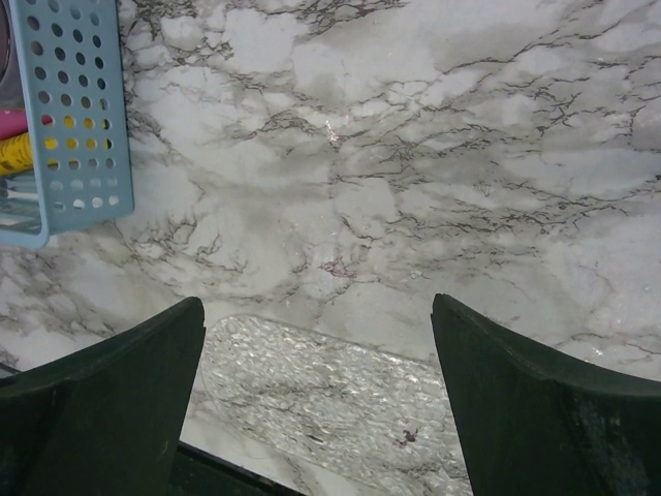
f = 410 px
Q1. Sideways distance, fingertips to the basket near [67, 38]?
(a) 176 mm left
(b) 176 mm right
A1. a

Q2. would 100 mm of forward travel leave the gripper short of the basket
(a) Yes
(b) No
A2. a

